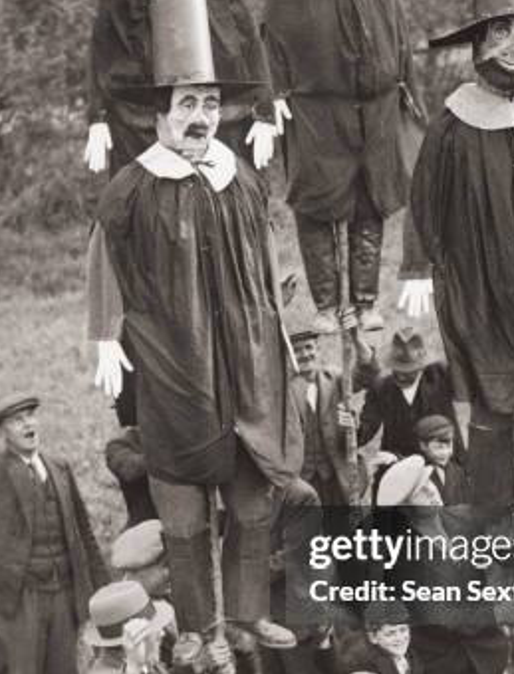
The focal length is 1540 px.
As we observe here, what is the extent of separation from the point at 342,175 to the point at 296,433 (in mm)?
1504

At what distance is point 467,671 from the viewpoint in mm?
5175

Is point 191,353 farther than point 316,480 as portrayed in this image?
No

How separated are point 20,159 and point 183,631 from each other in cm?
381

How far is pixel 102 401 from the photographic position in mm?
7376

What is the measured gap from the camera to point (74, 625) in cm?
597

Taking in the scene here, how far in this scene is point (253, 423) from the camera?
5028mm

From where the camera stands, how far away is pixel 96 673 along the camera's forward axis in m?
4.65

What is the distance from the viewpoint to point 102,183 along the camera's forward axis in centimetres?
656

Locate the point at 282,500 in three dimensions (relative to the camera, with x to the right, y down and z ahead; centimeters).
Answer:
(9, 57, 537)

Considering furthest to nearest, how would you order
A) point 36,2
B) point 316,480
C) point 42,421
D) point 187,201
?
1. point 36,2
2. point 42,421
3. point 316,480
4. point 187,201

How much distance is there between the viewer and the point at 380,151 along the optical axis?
6.26 m

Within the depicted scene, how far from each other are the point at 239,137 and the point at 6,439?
1.55 meters

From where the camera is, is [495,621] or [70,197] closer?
[495,621]

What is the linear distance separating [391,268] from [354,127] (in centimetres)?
224

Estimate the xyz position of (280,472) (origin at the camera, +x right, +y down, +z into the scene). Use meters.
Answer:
(0.08, 0.45, 5.06)

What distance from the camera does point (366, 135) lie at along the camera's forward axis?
624 cm

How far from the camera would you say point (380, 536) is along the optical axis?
5.35m

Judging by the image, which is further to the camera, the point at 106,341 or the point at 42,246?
the point at 42,246

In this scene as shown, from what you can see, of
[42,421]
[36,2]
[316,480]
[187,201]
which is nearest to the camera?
[187,201]

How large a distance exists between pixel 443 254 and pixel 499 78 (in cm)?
65

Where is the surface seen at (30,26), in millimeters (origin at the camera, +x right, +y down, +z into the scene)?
(-1247, -1714, 8589)

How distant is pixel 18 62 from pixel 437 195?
3.77 meters
